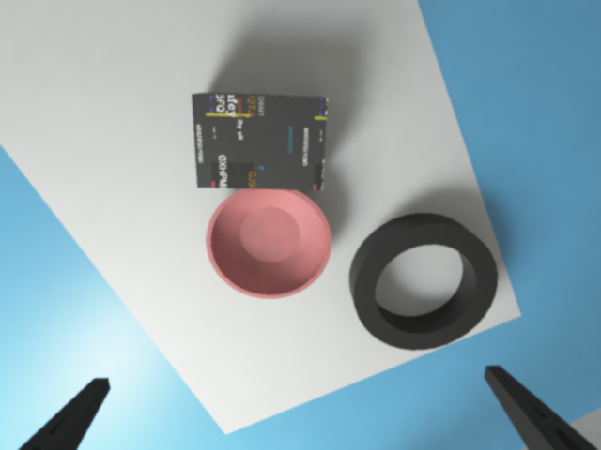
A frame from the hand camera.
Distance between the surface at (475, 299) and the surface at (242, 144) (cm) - 20.6 cm
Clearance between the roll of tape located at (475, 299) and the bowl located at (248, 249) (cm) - 2.4 cm
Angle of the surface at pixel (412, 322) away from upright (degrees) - 0°
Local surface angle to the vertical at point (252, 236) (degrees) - 90°
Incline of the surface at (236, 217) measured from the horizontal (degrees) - 34°
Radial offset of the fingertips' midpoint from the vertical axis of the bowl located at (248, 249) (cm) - 3.2 cm
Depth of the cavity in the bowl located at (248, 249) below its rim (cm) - 1.8 cm
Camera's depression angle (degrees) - 69°
